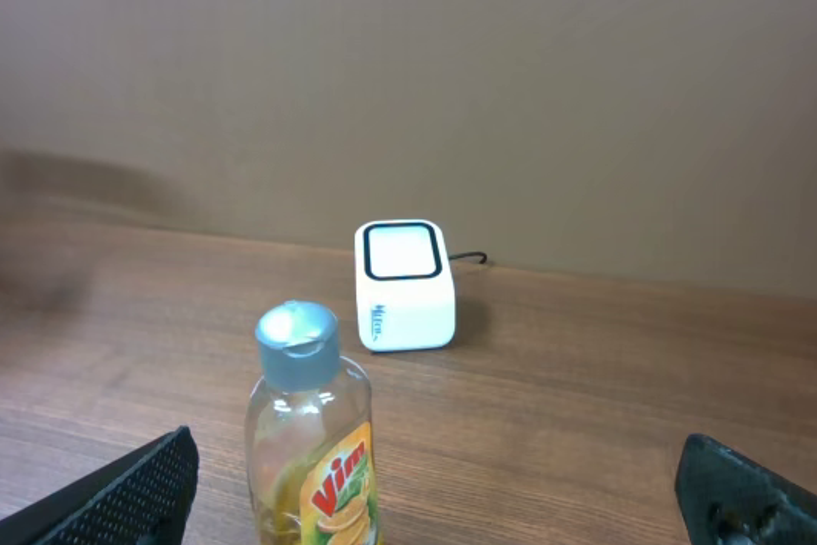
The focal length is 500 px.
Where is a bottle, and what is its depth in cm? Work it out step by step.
Pixel: (307, 422)
Endpoints: (246, 433), (370, 424)
Size in pixels = sqrt((370 - 246)**2 + (433 - 424)**2) = 124 px
Physical size ~ 5.2 cm
Distance from the camera = focal length * physical size / size in pixels = 500 * 5.2 / 124 = 21.0 cm
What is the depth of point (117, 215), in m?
0.777
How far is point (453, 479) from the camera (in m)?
0.329
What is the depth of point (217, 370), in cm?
43.8
